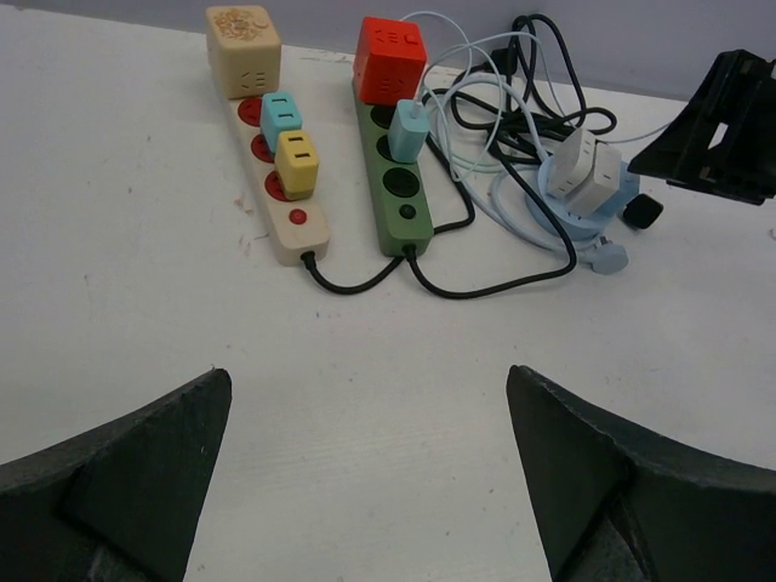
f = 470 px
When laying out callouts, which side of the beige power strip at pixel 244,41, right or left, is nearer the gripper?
right

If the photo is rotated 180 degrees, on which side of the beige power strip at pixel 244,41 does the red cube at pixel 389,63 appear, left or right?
left

